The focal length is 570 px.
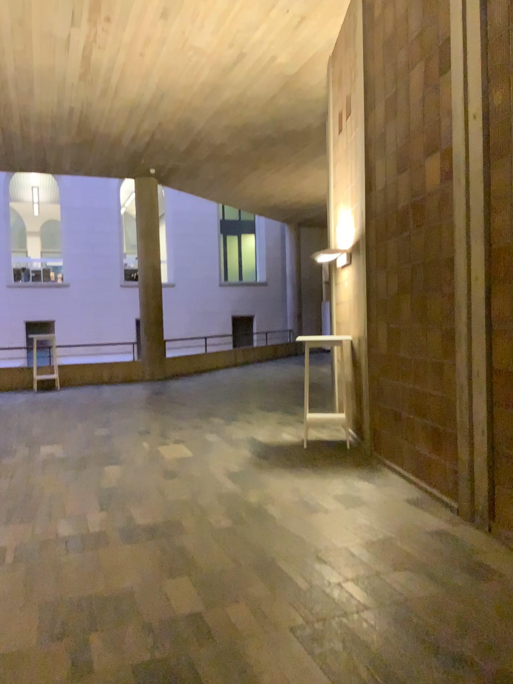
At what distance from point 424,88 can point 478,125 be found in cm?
86

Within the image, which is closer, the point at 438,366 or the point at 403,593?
the point at 403,593

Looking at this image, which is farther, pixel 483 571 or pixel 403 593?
pixel 483 571

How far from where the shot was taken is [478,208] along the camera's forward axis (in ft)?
11.8

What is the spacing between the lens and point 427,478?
4453 mm

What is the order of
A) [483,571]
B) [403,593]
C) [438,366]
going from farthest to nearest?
1. [438,366]
2. [483,571]
3. [403,593]

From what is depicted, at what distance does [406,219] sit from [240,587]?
315 centimetres

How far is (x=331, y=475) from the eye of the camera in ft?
16.0

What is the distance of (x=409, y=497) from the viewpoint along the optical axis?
4309 millimetres

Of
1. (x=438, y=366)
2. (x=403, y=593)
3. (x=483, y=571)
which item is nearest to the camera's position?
(x=403, y=593)

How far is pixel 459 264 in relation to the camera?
3797mm

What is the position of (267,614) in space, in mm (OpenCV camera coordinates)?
(55, 1310, 2670)

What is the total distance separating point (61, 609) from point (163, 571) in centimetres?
57

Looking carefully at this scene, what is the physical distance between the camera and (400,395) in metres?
4.95

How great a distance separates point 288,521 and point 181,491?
1.04 m

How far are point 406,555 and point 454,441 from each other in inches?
39.9

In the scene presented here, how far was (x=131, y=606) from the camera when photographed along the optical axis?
9.10 ft

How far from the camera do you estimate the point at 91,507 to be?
419 cm

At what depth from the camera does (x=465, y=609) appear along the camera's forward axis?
2.68m

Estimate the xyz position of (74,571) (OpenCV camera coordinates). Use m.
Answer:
(-1.00, 1.31, 3.16)

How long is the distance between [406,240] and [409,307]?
21.8 inches

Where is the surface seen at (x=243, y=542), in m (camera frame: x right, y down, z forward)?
(-0.08, 1.28, 3.52)
